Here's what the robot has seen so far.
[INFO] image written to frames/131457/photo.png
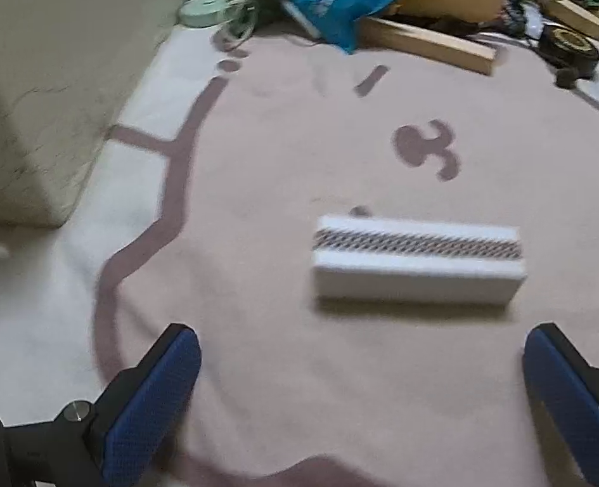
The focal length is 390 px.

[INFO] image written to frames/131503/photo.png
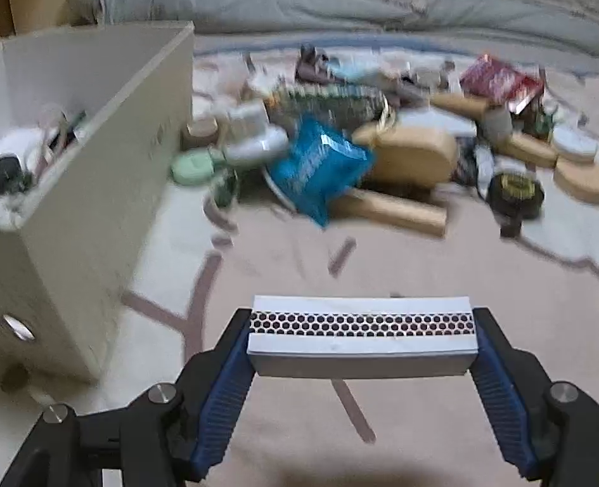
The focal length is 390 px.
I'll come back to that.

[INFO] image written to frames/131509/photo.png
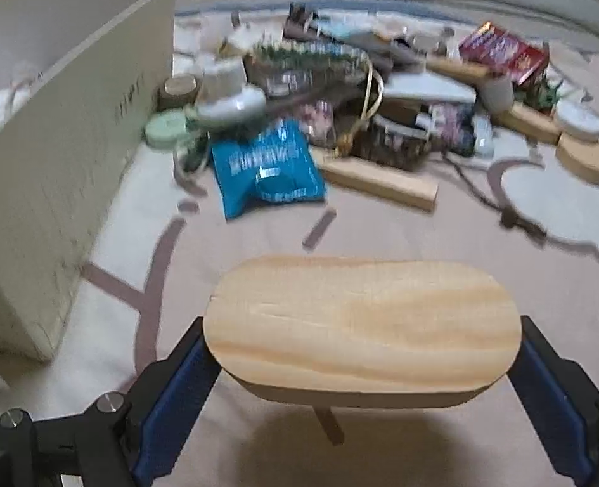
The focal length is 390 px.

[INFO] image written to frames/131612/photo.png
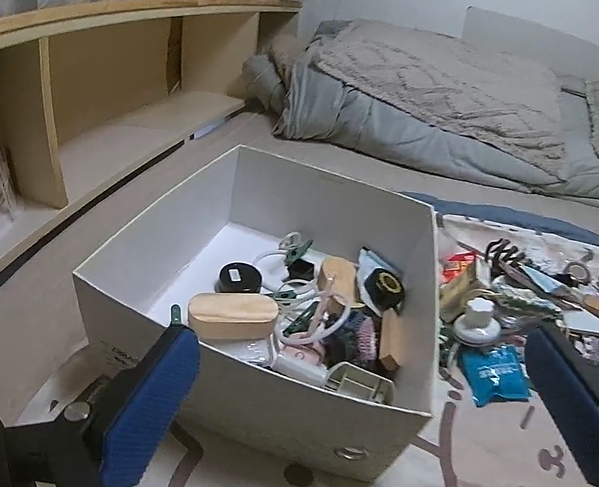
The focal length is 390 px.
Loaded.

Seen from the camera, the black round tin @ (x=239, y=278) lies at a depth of 43 centimetres.
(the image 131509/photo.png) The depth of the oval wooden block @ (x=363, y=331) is 9 centimetres.
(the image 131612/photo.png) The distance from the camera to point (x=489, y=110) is 83 centimetres.
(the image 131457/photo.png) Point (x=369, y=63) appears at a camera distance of 20 centimetres.
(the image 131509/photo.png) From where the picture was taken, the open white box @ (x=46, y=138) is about 15 centimetres away.
